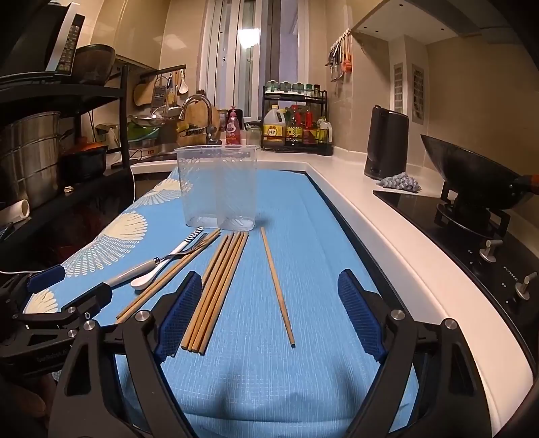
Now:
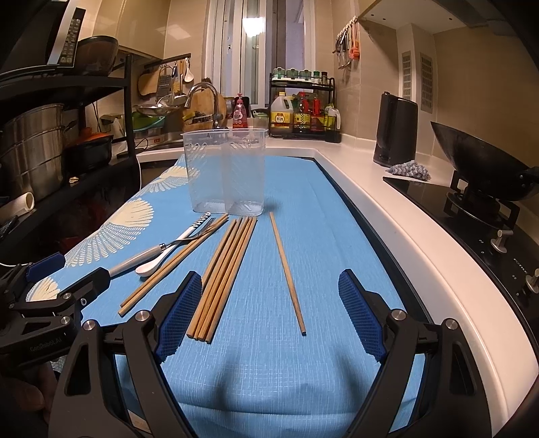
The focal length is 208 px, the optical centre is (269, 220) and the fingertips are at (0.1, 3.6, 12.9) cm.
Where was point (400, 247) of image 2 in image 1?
[388, 261]
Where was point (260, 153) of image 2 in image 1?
[251, 167]
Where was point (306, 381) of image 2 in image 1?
[295, 391]
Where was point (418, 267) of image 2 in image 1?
[405, 280]
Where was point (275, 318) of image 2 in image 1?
[265, 330]
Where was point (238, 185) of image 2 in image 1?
[230, 199]
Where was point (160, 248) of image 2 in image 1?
[154, 262]
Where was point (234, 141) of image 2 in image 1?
[227, 156]
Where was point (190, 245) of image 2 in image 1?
[183, 259]
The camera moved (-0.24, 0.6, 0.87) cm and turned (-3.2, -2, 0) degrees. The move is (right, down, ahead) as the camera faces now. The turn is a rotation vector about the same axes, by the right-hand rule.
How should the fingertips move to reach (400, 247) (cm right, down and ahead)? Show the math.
In image 1: (388, 261)
Lens distortion: too large to triangulate
Estimated depth ≈ 22.5 cm
Right of the camera ≈ 16.8 cm
Down from the camera ≈ 3.4 cm
Offset = (right, down, depth) − fingertips = (16.8, 3.4, 22.5) − (0.1, 3.6, 12.9) = (16.7, -0.2, 9.6) cm
Would the fingertips close on that exact spot? no
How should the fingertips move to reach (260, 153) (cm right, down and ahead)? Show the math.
In image 1: (251, 167)
Lens distortion: small
With the camera's turn undone = (251, 167) rotated by (3.2, 2, 0) degrees = (258, 155)
Disparity in x = 258 − 260 = -2 px, too small to triangulate
Estimated depth ≈ 33.0 cm
Right of the camera ≈ -1.5 cm
Down from the camera ≈ -11.1 cm
Offset = (right, down, depth) − fingertips = (-1.5, -11.1, 33.0) − (0.1, 3.6, 12.9) = (-1.6, -14.7, 20.1) cm
Would the fingertips close on that exact spot? no
